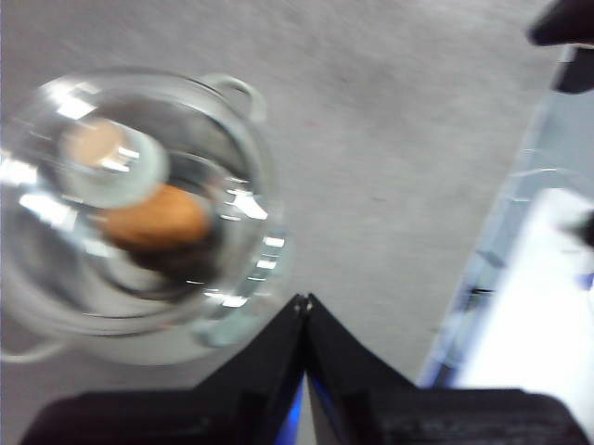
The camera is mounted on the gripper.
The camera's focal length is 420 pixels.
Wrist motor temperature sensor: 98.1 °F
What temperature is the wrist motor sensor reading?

The wrist motor sensor reads 98.1 °F.

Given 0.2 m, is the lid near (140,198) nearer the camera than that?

no

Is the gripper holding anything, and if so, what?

Nothing that can be clearly seen

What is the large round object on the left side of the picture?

A pot with a glass lid

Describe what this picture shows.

A blurry view from above shows a pot with a clear lid and an orange-brown item under it on a grey surface, with dark gripper parts at the edges and a white object on the right.

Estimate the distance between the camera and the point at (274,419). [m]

approximately 0.08 m

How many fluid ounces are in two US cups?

16 fluid ounces

